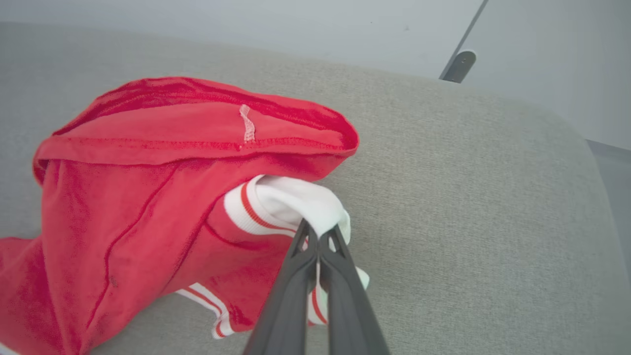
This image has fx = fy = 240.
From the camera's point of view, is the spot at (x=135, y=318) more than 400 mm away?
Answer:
No.
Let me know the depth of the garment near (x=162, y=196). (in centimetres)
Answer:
About 15 cm.
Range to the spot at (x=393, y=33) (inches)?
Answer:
About 17 in.
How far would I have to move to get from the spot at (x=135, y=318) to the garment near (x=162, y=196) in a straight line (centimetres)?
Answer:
About 12 cm.
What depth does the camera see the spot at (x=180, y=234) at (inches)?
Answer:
About 5 in.
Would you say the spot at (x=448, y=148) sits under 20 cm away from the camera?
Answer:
No.
